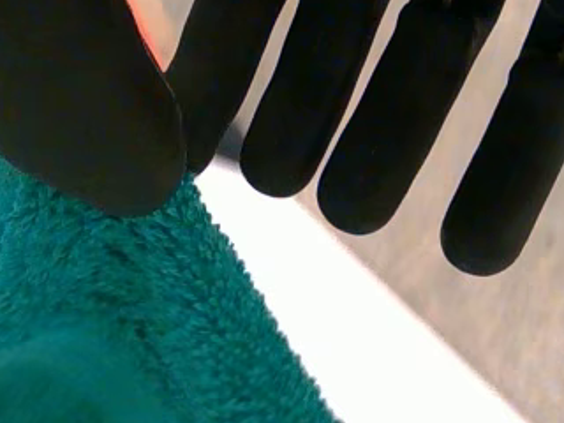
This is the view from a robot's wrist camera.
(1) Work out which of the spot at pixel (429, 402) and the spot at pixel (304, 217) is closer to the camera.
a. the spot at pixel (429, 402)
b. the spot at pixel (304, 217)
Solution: a.
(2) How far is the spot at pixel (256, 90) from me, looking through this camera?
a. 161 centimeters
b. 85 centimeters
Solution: b.
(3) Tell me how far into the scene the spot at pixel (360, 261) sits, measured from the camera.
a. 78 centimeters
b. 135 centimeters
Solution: a.
